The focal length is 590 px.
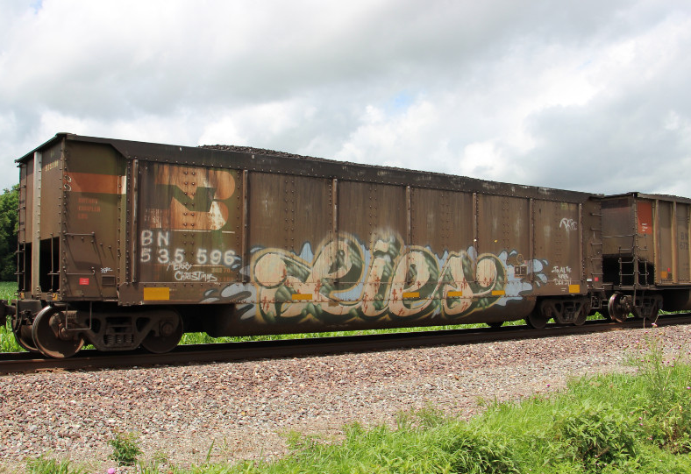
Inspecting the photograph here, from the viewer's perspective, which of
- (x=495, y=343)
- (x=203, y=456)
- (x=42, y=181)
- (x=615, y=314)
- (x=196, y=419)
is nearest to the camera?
(x=203, y=456)

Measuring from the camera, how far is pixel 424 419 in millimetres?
5670

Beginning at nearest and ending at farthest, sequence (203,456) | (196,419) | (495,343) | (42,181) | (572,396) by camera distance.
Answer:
(203,456)
(196,419)
(572,396)
(42,181)
(495,343)

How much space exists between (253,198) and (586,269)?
383 inches

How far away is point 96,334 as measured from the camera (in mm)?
9040

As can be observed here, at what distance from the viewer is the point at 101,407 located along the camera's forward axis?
5.94 metres

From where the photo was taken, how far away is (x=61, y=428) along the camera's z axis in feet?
17.3

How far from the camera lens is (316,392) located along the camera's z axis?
7.14m

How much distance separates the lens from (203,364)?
347 inches

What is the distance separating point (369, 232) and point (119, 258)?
4.89 metres

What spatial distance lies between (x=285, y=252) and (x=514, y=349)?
4.55 m

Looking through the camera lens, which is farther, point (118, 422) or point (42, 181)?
point (42, 181)

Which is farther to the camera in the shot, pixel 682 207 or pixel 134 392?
pixel 682 207

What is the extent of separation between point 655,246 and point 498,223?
627 cm

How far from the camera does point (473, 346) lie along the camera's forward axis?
11208 millimetres

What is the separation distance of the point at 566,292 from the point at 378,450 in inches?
469

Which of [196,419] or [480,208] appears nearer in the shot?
[196,419]

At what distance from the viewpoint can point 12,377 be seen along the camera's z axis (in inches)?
285

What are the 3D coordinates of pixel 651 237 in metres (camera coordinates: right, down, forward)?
(8.68, 0.03, 17.38)

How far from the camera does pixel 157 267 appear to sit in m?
9.42

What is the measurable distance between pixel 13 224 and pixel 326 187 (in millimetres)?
63530

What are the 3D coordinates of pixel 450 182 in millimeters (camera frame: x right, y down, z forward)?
(2298, -1197, 13211)

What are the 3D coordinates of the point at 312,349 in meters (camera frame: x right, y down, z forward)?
(-0.60, 2.02, 10.57)
